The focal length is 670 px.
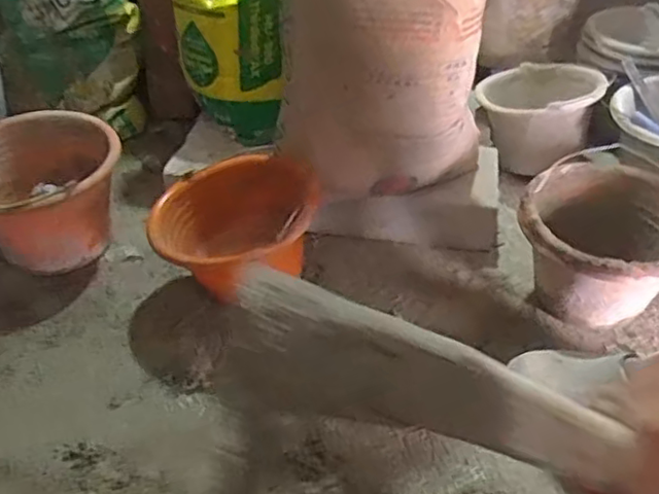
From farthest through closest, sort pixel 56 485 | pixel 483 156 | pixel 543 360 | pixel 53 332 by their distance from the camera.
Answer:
pixel 483 156
pixel 53 332
pixel 543 360
pixel 56 485

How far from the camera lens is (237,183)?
1.10m

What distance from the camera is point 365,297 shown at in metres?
1.10

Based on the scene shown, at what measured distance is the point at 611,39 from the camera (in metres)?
1.38

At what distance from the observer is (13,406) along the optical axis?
0.91 meters

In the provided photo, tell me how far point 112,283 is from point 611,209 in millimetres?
813

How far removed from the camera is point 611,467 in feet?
1.08

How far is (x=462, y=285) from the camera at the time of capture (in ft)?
3.69

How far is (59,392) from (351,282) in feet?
1.58

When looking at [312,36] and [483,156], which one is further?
[483,156]

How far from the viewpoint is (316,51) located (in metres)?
0.97

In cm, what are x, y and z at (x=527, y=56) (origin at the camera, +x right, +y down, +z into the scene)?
(44.5, -42.9, 151.0)

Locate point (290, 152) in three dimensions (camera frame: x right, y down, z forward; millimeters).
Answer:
(-64, -156, 1098)

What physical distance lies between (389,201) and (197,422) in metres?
0.50

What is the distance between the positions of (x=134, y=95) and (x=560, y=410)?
1306mm

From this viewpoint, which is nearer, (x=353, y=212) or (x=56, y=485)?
(x=56, y=485)

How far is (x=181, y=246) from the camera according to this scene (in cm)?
111.0

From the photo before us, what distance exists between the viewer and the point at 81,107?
1.41m

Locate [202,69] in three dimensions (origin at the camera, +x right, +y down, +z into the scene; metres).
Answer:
(-0.233, -0.325, 1.210)

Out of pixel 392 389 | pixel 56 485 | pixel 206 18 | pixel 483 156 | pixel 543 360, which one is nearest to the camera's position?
pixel 392 389

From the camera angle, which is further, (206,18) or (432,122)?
(206,18)

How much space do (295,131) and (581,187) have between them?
465 mm

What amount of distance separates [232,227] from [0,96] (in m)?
0.47
